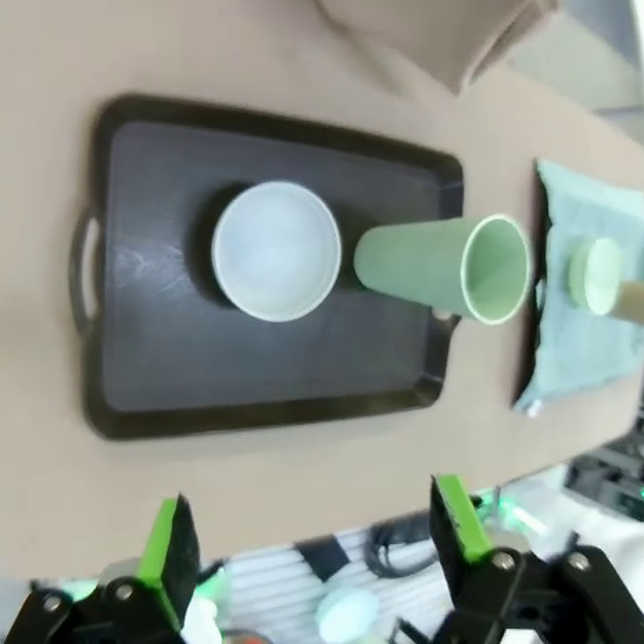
Would a 90 millimeters slot accommodate the white bowl at pixel x=276, y=249 widthwise? Write 1 for yes and 0 for no.
0
I want to know how far the tray is from the camera.
457 millimeters
